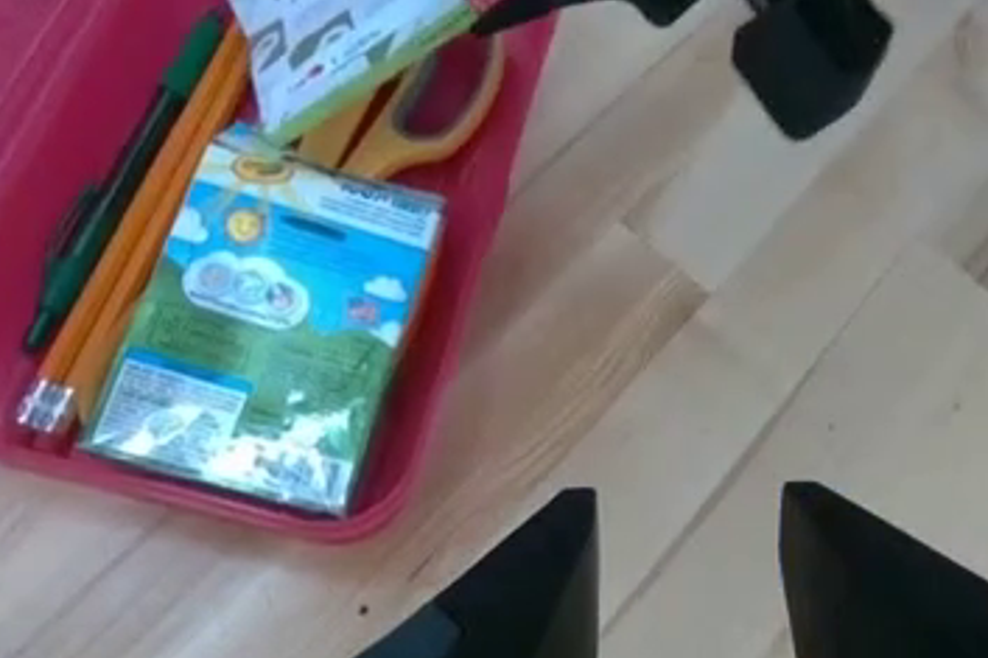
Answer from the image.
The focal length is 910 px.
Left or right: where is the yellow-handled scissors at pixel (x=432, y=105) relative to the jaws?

left

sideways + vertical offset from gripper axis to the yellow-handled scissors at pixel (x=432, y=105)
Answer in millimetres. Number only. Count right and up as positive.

(-72, 33)

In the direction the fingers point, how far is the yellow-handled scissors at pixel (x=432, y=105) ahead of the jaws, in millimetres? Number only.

241

